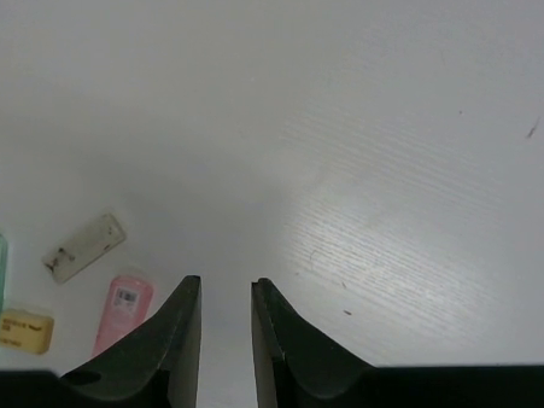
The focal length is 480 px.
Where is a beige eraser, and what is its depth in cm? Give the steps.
Pixel: (23, 330)
Endpoints: (20, 349), (29, 312)
Size in pixels = √((29 − 20)² + (349 − 312)²) = 38 px
Real size ≈ 2.4 cm
Depth = focal length × real size ÷ size in pixels = 480 × 2.4 ÷ 38 = 30.3 cm
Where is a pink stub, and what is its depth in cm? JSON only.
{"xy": [130, 293], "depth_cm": 30.2}
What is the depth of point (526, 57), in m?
0.296
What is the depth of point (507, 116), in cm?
29.6
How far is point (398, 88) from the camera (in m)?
0.301
